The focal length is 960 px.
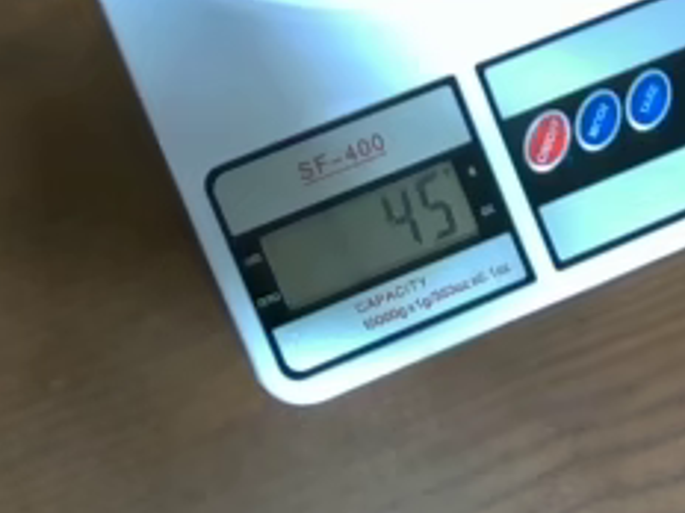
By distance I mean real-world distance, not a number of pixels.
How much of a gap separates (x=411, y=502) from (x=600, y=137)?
0.341 ft

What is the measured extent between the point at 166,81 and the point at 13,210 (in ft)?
0.179

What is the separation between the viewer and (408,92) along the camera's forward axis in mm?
241

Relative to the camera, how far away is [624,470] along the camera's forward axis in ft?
0.804

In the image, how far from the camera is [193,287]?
0.250m

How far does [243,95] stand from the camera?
0.238 metres

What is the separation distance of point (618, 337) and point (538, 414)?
30mm

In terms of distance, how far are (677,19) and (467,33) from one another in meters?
0.054

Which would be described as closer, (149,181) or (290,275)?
(290,275)

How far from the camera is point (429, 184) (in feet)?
0.783

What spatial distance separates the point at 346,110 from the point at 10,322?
0.332 feet

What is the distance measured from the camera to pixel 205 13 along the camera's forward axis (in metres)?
0.241

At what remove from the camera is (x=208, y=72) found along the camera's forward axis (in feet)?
0.782

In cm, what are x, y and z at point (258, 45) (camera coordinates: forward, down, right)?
(24.0, -5.1, -2.0)

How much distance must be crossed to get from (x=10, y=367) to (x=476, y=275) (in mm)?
120

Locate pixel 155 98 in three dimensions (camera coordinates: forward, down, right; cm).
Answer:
(23.7, -3.8, -4.5)

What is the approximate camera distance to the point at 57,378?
24.4cm

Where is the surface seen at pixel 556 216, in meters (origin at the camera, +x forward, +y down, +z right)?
(0.241, -0.010, 0.053)

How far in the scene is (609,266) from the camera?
0.241m

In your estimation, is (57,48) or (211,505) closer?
(211,505)
